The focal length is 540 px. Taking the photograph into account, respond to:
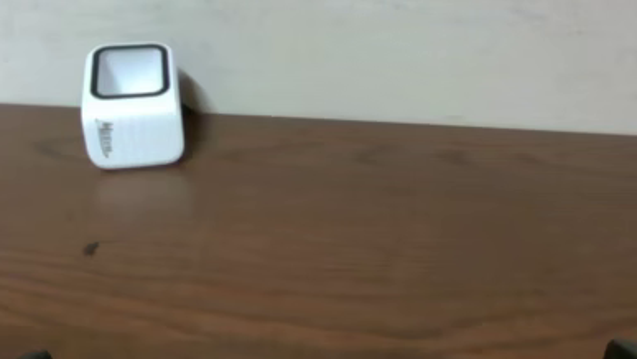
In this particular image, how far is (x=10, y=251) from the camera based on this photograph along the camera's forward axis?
388mm

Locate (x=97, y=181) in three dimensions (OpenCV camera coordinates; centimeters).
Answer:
(-19.6, 0.3, 47.4)

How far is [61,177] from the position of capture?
48.2 cm

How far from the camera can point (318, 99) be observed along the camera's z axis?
59.0 cm

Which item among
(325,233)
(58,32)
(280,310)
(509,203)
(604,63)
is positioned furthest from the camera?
(58,32)

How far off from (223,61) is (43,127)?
205 mm

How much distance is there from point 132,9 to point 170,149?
0.579 feet

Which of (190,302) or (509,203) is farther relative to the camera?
(509,203)

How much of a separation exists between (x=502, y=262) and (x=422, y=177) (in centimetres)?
13.0

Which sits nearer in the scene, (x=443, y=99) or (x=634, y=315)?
(x=634, y=315)

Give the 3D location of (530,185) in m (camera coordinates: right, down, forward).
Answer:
(0.194, 0.006, 0.486)

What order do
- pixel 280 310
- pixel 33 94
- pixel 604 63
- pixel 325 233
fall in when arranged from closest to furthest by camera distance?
pixel 280 310, pixel 325 233, pixel 604 63, pixel 33 94

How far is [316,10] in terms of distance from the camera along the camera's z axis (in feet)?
1.783

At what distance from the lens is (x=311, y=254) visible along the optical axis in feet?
1.280

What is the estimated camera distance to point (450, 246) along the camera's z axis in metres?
0.404

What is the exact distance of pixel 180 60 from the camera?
1.910ft

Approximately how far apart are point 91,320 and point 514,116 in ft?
1.507

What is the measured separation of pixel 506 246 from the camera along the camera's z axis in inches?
15.96

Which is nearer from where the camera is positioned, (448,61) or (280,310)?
(280,310)

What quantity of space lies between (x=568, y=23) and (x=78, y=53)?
51.3 cm

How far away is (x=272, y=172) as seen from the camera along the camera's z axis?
0.495 m

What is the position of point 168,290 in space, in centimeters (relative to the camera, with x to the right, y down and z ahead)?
(-10.0, 7.4, 35.4)

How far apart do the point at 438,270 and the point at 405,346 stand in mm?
79
